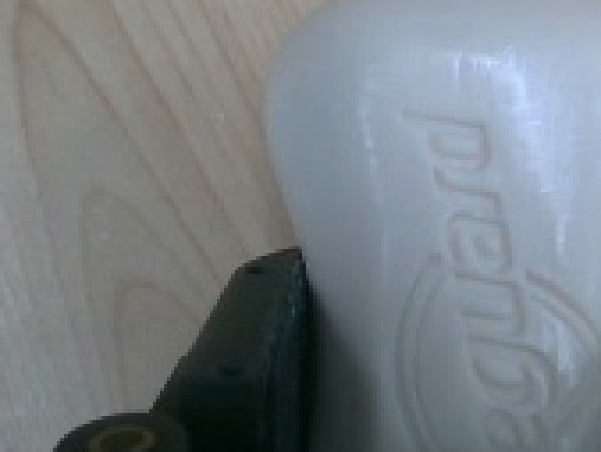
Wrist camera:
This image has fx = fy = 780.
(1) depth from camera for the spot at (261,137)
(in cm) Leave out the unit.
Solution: 12.6
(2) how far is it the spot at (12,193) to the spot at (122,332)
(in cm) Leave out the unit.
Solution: 2.8
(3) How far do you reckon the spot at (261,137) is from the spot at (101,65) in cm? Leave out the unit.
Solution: 2.8
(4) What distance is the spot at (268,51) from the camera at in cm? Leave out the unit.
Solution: 12.6
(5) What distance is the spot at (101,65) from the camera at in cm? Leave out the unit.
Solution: 13.0
